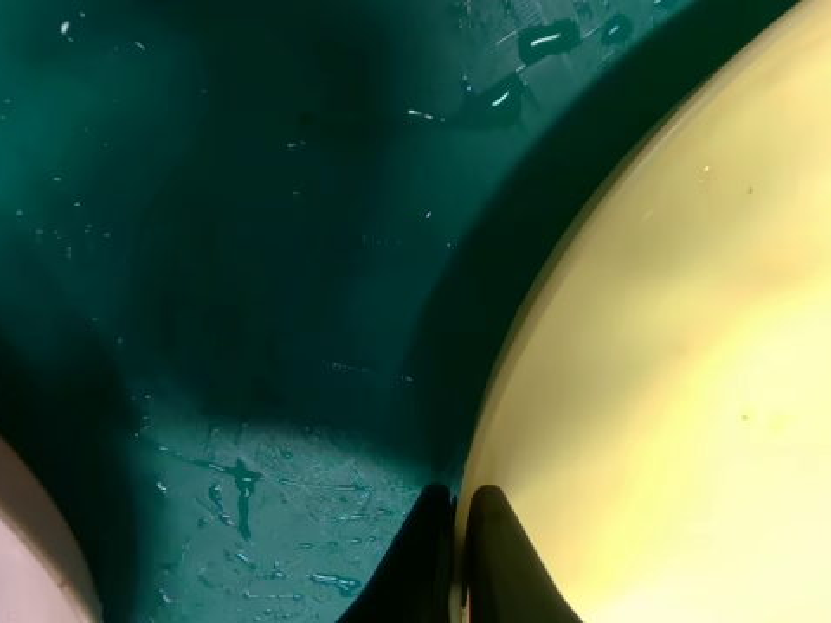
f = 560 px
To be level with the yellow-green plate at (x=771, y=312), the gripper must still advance 2 cm.
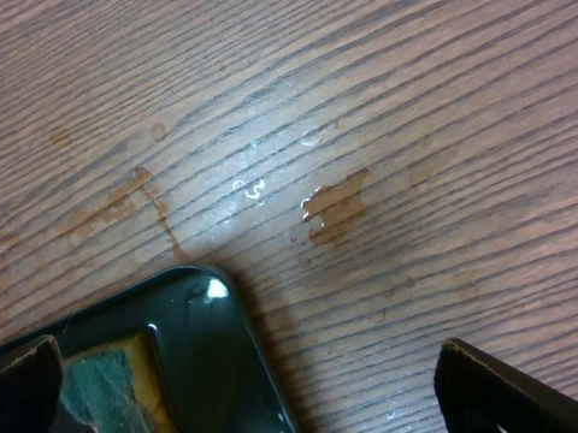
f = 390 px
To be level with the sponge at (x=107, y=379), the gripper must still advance 8 cm.
